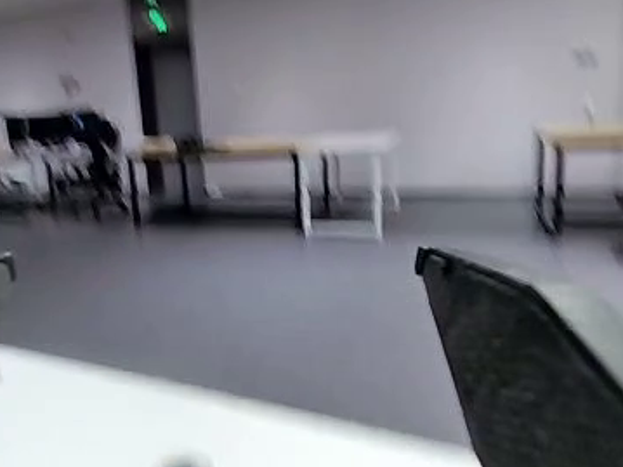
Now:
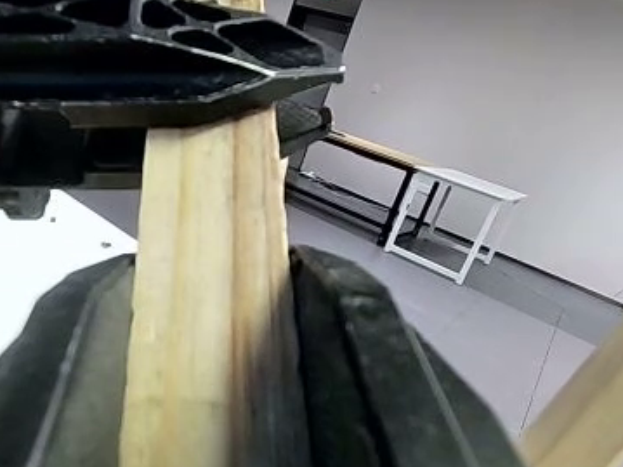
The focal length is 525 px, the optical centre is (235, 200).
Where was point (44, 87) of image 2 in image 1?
moved
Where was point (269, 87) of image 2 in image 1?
moved
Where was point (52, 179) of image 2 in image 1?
moved
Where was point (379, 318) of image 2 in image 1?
on the gripper
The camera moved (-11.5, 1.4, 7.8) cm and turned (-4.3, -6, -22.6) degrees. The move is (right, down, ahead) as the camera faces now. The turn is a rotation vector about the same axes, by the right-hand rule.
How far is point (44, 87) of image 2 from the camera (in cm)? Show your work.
Same point in image 1: it moved, so can't triangulate
Estimated depth ≈ 10.1 cm
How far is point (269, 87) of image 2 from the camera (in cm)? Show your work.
Same point in image 1: it moved, so can't triangulate
Estimated depth ≈ 10.5 cm
